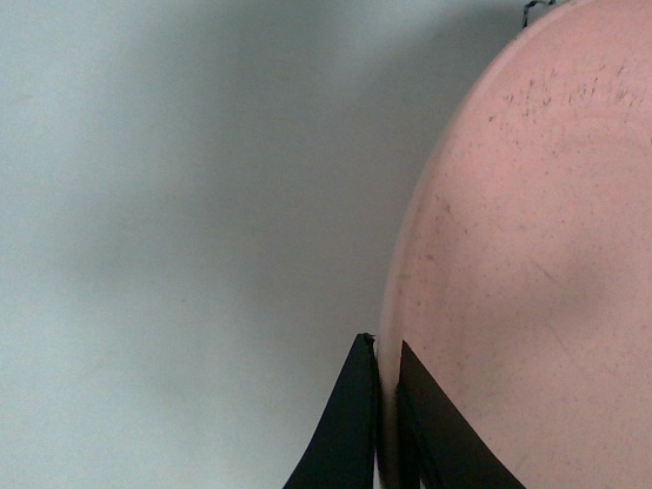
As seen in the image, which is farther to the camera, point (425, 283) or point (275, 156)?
point (275, 156)

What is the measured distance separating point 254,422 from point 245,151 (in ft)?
0.330

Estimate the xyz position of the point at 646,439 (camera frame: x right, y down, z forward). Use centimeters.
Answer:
(10.1, 6.1, 14.6)

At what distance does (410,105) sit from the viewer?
0.188m

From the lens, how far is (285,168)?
180 millimetres

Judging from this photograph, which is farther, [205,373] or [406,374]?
[205,373]

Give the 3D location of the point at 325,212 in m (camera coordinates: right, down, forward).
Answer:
(0.000, -0.012, 0.179)

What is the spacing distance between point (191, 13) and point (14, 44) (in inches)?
2.67

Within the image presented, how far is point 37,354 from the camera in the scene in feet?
0.542

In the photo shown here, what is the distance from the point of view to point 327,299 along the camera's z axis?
0.576ft

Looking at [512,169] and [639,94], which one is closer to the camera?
[512,169]

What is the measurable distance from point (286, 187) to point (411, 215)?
0.090 m

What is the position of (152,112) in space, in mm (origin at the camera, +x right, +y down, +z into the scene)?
(-66, -51, 179)

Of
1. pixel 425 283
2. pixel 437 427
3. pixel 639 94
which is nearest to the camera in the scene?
pixel 437 427

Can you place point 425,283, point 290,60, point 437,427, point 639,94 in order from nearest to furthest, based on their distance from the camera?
point 437,427, point 425,283, point 639,94, point 290,60

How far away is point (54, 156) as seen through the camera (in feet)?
0.570

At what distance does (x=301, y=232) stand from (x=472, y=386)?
8.3 centimetres

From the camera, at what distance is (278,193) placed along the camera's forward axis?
0.587 feet

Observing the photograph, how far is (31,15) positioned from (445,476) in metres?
0.212

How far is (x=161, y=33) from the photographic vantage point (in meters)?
0.183

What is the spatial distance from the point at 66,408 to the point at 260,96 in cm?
13.4

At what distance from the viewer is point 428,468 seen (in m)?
0.067

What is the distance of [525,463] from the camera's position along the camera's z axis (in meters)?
0.129
